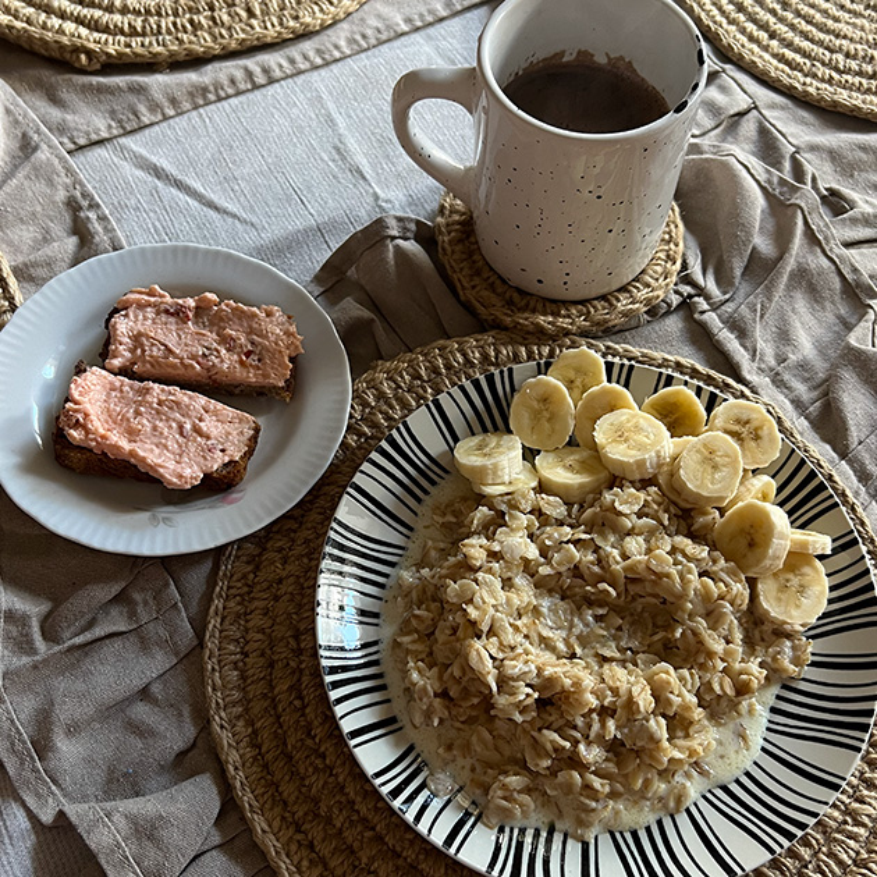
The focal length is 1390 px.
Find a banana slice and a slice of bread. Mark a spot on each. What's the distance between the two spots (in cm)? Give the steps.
Banana slice: at (755, 536), depth ≈ 60.2 cm
Slice of bread: at (148, 447), depth ≈ 63.4 cm
Difference in the image plane ≈ 27.2 cm
Depth difference = 63.4 - 60.2 = 3.2 cm
Straight-line distance = sqrt(difference in the image plane^2 + depth difference^2) = sqrt(27.2^2 + 3.2^2) = 27.4 cm
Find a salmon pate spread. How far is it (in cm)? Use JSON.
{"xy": [201, 340], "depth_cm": 67.0}
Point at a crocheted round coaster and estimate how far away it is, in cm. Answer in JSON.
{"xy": [546, 309], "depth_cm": 69.8}
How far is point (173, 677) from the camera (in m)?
0.62
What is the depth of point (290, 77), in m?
0.79
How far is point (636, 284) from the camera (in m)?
0.71
